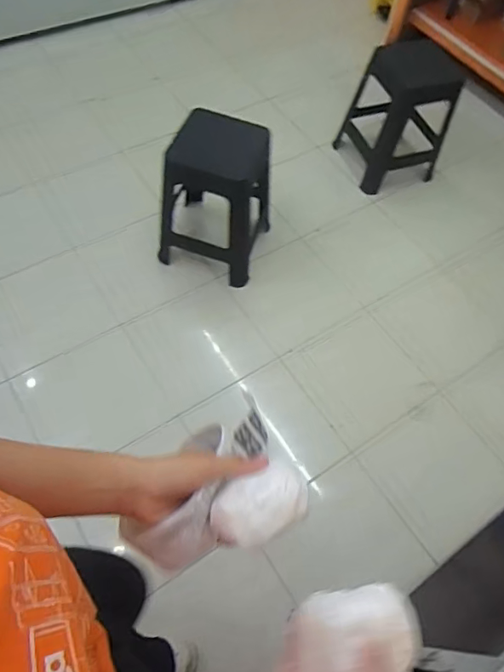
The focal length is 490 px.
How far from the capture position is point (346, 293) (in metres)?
1.81

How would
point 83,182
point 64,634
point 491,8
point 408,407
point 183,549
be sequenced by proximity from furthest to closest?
point 491,8 > point 83,182 > point 408,407 > point 183,549 > point 64,634

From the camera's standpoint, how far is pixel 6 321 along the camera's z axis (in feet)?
5.45

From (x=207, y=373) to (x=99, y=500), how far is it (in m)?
1.27

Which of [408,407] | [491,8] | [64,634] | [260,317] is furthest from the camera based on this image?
[491,8]

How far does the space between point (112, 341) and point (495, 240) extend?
4.991 ft

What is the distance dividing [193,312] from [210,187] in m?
0.45

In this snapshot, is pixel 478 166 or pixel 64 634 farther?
pixel 478 166

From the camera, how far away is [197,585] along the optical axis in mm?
1289

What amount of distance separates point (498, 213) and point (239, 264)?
1120 millimetres

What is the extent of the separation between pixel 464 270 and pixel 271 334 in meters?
0.80

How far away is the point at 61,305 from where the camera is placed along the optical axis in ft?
5.78

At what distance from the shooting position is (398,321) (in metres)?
1.76

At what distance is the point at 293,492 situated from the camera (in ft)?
1.38

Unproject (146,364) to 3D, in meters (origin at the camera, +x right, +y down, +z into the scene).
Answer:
(-0.368, 0.099, 1.691)

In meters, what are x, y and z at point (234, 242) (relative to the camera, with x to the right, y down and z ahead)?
(-0.059, -0.316, 1.634)

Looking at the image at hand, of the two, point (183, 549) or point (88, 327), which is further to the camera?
point (88, 327)

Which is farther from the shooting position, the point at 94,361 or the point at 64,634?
the point at 94,361

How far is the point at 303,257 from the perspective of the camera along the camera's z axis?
1.88 m

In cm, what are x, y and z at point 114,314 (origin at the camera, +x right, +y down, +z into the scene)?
(-50.2, -7.9, 177.6)

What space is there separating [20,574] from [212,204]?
176.3 centimetres

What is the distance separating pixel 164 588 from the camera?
1285 millimetres

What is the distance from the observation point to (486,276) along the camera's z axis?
72.52 inches
